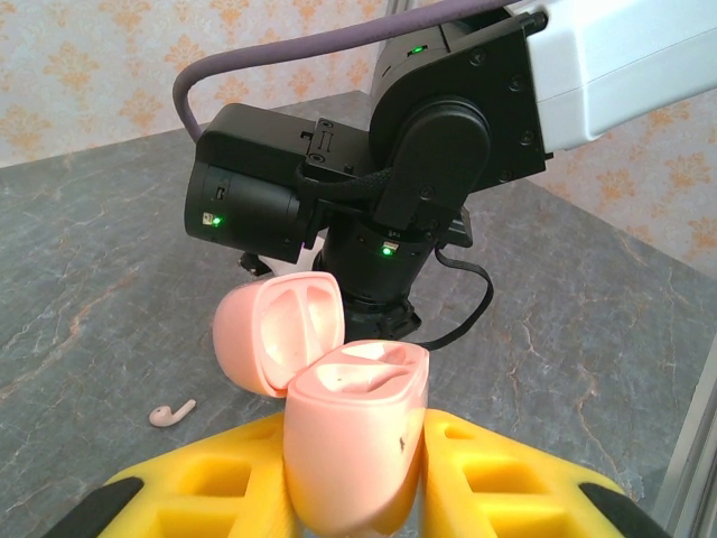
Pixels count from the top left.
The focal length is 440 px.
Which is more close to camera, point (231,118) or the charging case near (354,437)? I'd say the charging case near (354,437).
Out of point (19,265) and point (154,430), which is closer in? That's point (154,430).
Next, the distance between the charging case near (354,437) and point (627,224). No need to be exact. ~30 inches
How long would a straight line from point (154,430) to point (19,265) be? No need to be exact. Close to 9 inches.
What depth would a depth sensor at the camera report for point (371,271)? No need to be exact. Depth: 9 inches.
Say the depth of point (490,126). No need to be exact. 7 inches from the camera.
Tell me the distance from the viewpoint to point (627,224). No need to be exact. About 27 inches.
